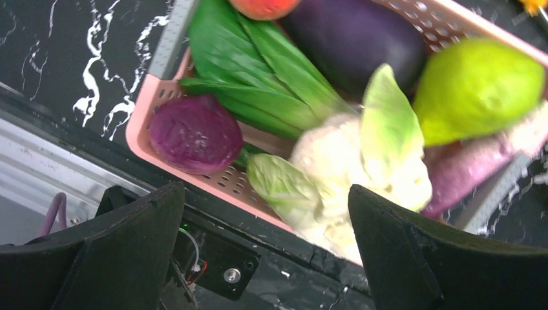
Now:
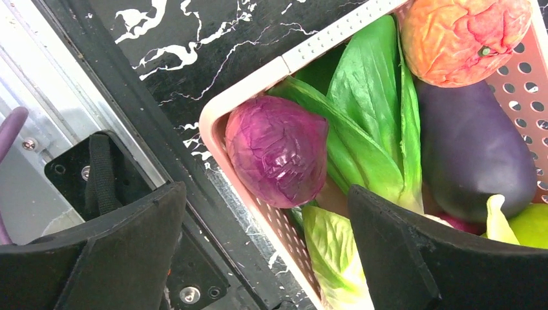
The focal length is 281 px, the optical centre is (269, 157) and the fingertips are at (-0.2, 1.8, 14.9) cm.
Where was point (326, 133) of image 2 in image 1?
[214, 103]
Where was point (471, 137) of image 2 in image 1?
[334, 34]
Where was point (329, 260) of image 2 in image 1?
[261, 190]
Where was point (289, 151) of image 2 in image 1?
[184, 131]
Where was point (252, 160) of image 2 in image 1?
[163, 150]
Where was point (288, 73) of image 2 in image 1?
[161, 80]
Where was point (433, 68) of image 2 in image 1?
[255, 8]
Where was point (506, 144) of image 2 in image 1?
[362, 23]
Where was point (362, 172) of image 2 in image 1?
[269, 114]
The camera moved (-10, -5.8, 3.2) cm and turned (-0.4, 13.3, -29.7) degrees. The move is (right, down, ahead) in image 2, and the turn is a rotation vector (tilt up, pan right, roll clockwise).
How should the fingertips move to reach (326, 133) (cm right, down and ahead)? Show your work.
In image 1: (214, 103)
Lens distortion: small
With the camera's turn undone = (214, 103) rotated by (0.4, -13.3, 29.7) degrees = (183, 59)
Shift in x = 183 - 326 = -143 px
Pixels from centre = 183 - 269 = -86 px
Depth = (focal length · move right - pixels from centre · move ahead) / shift = (281 · (-10) - (-86) · 3.2) / (-143) = (-2810 - (-275.2)) / (-143) = -2534.8 / (-143) = 17.7 cm
Right of the camera = (x - centre x) · depth / focal length = (326 - 269) · 17.7 / 281 = 3.6 cm
Down from the camera = (y - centre y) · depth / focal length = (133 - 157) · 17.7 / 281 = -1.5 cm
Offset = (right, down, depth) - fingertips = (3.6, -1.5, 17.7) - (-0.2, 1.8, 14.9) = (3.8, -3.3, 2.8) cm
Is that point where the fingertips would close? no
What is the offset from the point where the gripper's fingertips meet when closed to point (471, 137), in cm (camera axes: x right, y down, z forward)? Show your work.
In image 1: (334, 34)
Lens distortion: small
With the camera's turn undone = (334, 34) rotated by (0.4, -13.3, 29.7) degrees = (321, 68)
Shift in x = 321 - 471 = -150 px
Pixels from centre = 321 - 269 = 52 px
Depth = (focal length · move right - pixels from centre · move ahead) / shift = (281 · (-10) - 52 · 3.2) / (-150) = (-2810 - 166.4) / (-150) = -2976.4 / (-150) = 19.8 cm
Right of the camera ≈ 14.5 cm
Down from the camera ≈ -1.5 cm
Offset = (right, down, depth) - fingertips = (14.5, -1.5, 19.8) - (-0.2, 1.8, 14.9) = (14.7, -3.3, 4.9) cm
Is that point where the fingertips would close? no
